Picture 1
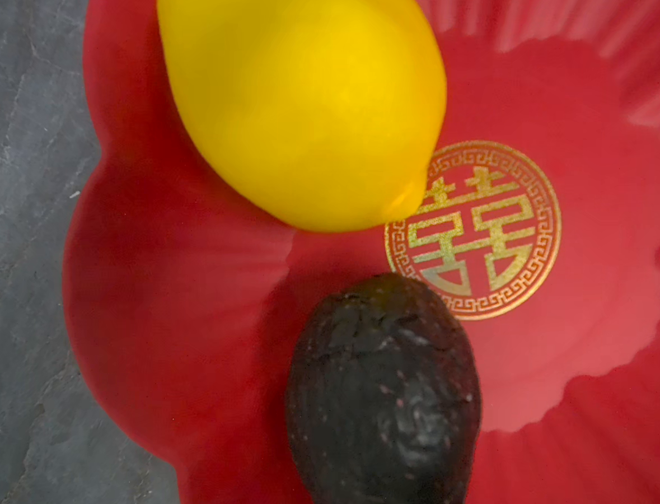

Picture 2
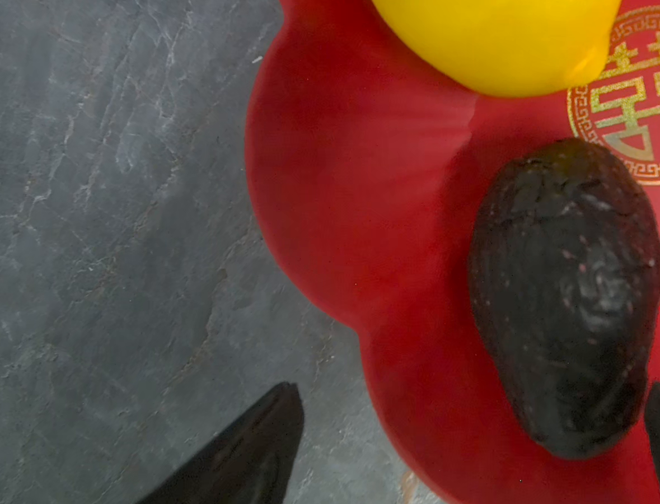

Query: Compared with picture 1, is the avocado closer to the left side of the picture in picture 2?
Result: no
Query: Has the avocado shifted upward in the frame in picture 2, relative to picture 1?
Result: yes
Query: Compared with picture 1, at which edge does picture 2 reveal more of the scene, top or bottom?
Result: bottom
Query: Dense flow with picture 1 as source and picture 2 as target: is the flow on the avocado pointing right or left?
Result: right
